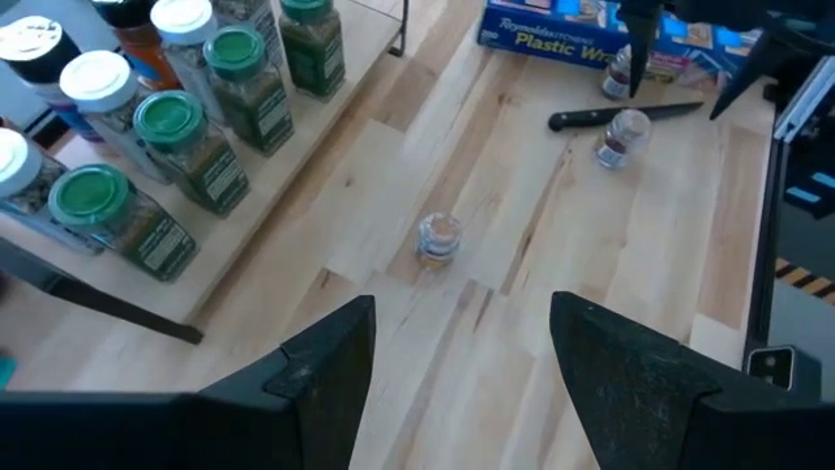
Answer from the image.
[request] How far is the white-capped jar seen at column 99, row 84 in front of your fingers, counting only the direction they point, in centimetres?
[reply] 21 centimetres.
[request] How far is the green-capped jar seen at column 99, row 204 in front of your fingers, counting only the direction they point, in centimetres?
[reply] 15 centimetres.
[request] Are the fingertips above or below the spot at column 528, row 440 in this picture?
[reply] Above.
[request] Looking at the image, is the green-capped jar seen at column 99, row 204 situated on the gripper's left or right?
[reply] Left.
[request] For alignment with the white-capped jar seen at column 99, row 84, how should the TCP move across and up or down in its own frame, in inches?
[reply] Left 9 inches / up 2 inches.
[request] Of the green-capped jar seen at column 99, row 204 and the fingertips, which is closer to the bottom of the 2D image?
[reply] The fingertips.
